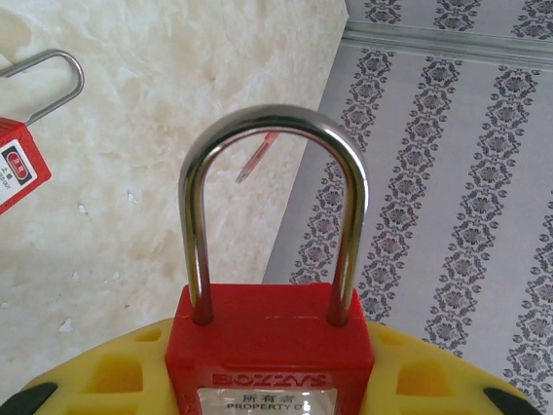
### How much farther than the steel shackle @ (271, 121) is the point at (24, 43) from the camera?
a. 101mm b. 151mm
b

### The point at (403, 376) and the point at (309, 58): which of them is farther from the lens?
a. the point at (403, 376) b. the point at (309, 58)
b

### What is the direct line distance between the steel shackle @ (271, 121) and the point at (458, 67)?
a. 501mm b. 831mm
b

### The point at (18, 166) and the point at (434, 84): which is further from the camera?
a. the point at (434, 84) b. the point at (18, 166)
a

